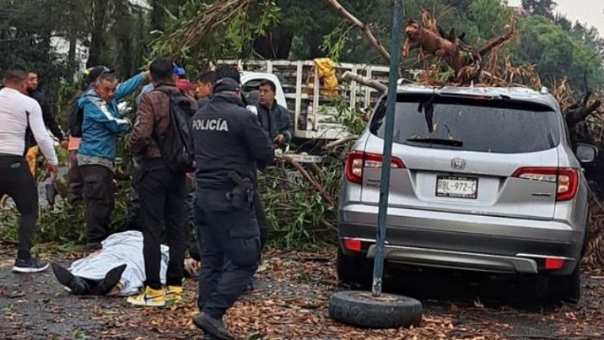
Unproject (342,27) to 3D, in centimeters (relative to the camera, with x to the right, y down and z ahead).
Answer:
(46, -161, 1053)

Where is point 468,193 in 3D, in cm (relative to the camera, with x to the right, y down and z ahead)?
(121, 17, 677)

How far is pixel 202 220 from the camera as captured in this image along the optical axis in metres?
5.95

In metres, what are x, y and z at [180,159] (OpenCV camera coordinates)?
(-0.86, -0.07, 6.67)

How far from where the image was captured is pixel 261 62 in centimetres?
1492

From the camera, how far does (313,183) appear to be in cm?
957

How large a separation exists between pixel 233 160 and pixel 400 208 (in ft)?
5.03

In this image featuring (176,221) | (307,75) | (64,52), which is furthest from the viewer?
(64,52)

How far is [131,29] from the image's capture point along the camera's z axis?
31.7 metres

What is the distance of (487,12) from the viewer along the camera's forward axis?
57236 millimetres

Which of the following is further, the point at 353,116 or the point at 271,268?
the point at 353,116

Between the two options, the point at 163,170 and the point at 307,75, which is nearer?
the point at 163,170

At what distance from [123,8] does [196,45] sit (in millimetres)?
22520

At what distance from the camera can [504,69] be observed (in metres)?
10.3

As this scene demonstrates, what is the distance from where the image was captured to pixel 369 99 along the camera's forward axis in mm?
13705

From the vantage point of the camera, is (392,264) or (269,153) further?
(392,264)

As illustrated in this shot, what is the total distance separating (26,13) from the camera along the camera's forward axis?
40176 millimetres

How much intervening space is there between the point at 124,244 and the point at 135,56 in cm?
2423

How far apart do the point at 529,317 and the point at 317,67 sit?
9130 millimetres

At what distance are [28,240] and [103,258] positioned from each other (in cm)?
94

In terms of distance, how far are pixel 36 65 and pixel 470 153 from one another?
42295mm

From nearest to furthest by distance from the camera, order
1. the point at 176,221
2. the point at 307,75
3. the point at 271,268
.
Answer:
the point at 176,221, the point at 271,268, the point at 307,75

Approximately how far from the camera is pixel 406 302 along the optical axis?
6347 millimetres
